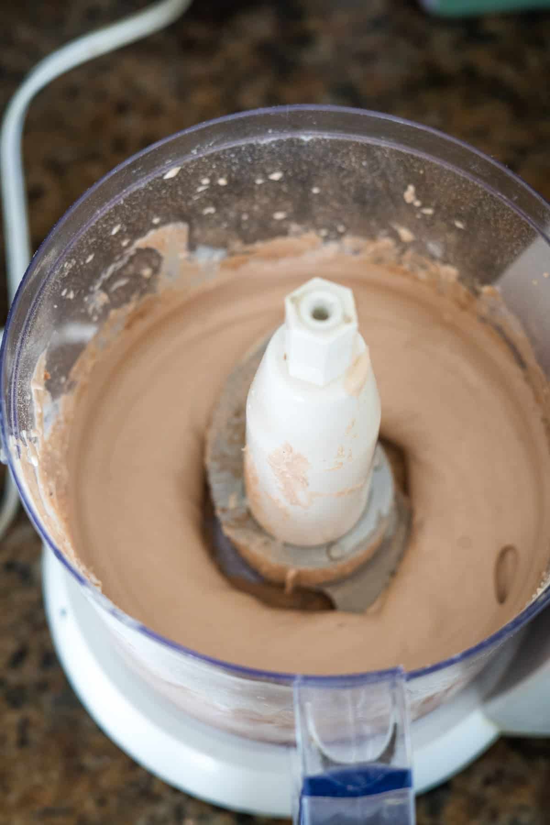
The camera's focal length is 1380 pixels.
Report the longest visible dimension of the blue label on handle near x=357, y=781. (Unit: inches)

About 1.2 inches, I think.

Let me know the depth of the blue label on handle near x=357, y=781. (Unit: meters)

0.387 meters.

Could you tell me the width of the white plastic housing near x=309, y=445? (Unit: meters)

0.039 meters or so.

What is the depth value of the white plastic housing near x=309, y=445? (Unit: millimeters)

Depth: 417 millimeters.

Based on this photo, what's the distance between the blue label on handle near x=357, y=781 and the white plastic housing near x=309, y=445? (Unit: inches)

~3.9 inches

